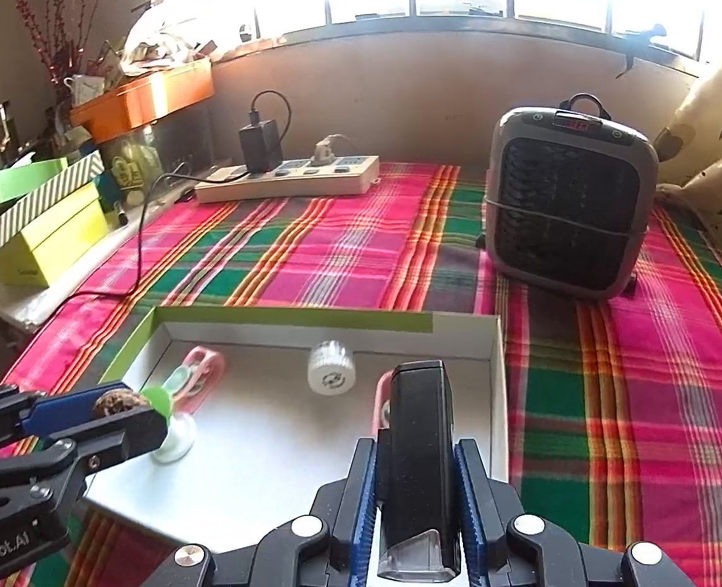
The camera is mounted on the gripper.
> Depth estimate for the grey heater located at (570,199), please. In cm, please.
Maybe 22.2 centimeters.
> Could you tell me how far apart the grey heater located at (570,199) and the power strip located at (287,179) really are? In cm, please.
Approximately 33.8 centimeters.
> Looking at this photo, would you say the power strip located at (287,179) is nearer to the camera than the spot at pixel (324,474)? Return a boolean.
False
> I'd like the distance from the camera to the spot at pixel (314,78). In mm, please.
Maybe 564 millimeters.
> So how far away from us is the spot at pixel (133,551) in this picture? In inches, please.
It's roughly 5.9 inches from the lens.
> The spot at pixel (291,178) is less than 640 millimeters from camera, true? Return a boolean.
True
